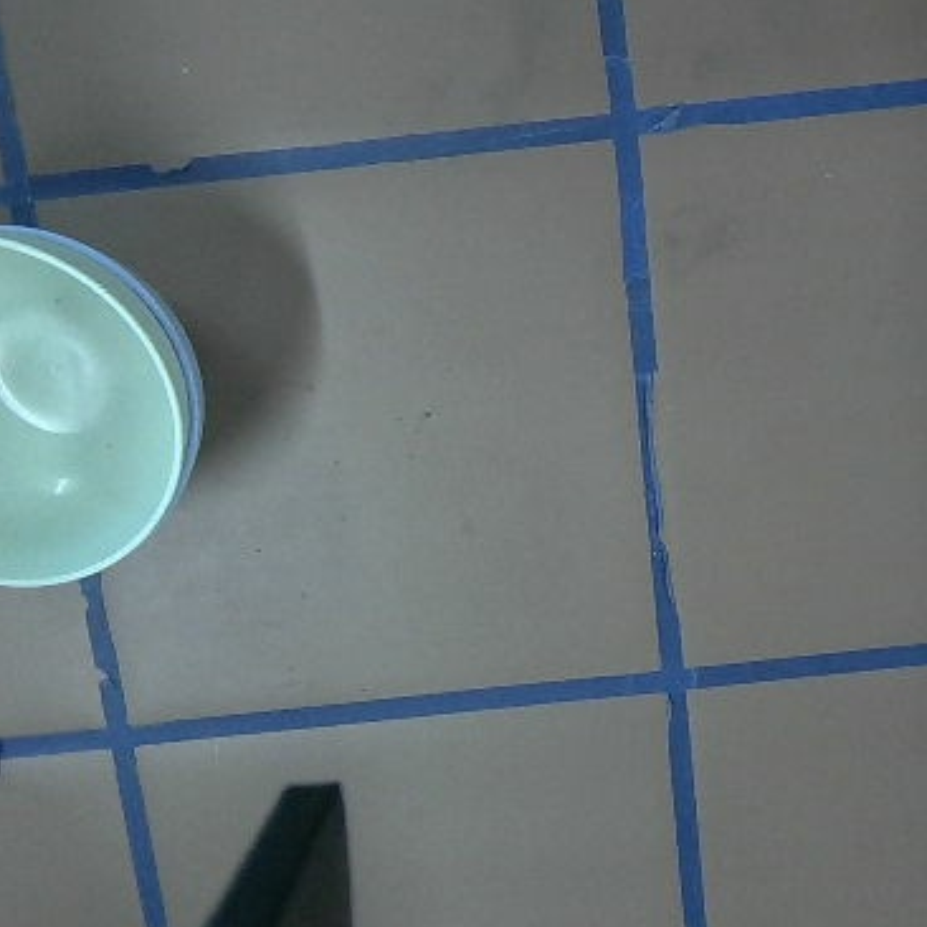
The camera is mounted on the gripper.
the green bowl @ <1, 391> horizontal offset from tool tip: Left by 257 millimetres.
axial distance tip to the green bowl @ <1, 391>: 314 millimetres.
